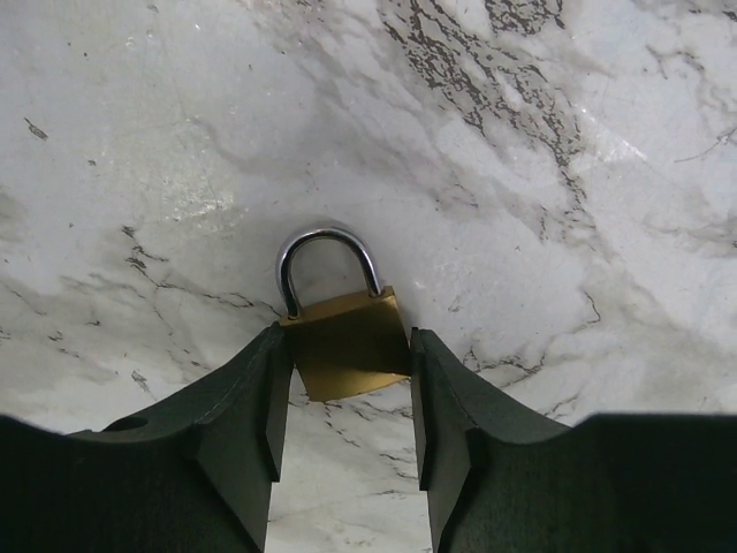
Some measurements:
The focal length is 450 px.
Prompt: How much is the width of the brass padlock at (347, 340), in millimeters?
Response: 36 mm

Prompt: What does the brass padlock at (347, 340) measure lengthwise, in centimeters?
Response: 5.7 cm

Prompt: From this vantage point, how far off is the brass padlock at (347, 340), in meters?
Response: 0.143 m

